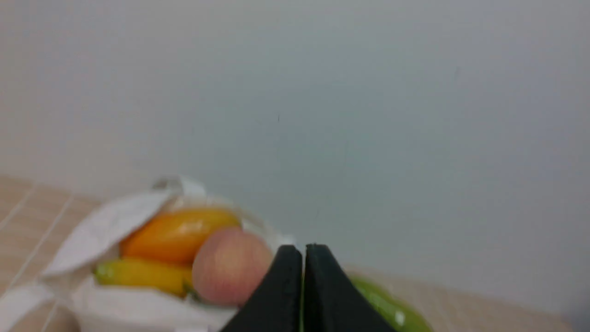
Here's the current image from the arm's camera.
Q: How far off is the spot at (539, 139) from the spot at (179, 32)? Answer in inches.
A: Close to 16 inches.
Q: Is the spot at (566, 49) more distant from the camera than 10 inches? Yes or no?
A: Yes.
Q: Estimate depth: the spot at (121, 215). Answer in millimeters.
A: The spot at (121, 215) sits about 332 millimeters away.
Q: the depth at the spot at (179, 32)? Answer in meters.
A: Roughly 0.39 meters from the viewpoint.
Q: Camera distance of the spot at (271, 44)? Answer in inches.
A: I'd say 16 inches.
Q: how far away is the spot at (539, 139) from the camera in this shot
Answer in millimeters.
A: That's 476 millimeters.
